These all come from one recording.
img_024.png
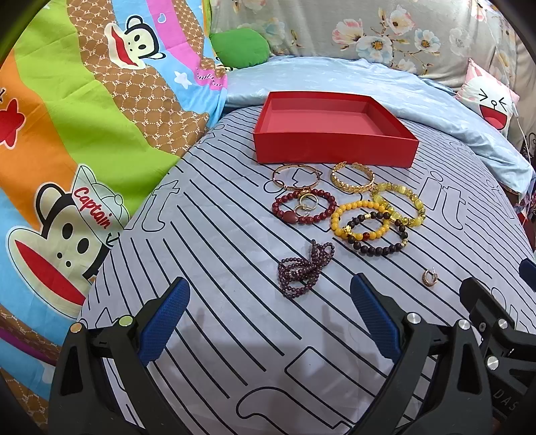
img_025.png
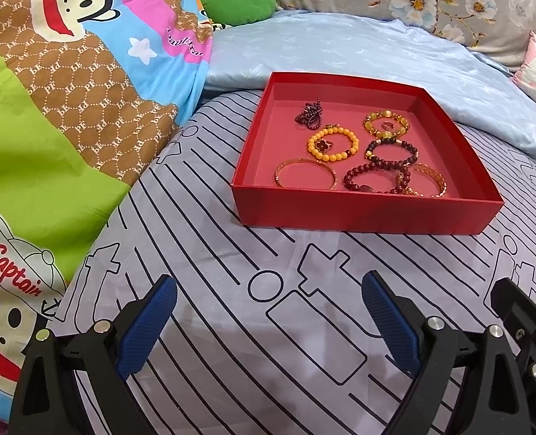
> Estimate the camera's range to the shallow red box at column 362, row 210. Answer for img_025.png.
17.2 cm.
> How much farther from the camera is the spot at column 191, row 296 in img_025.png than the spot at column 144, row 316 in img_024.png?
10.2 cm.
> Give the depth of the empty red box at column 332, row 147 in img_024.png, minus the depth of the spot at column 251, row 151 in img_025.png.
3.9 cm.
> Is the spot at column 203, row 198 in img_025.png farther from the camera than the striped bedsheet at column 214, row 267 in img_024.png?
Yep.
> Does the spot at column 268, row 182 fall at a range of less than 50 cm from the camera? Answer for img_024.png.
Yep.
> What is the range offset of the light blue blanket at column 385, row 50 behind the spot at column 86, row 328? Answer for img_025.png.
29.4 cm.
